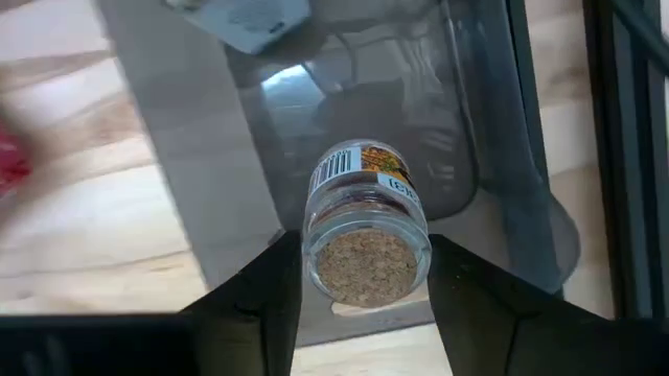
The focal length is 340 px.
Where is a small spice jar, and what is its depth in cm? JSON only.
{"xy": [366, 241], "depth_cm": 9.5}
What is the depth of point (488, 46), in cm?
17.0
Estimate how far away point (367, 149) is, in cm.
12.2
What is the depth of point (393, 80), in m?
0.191
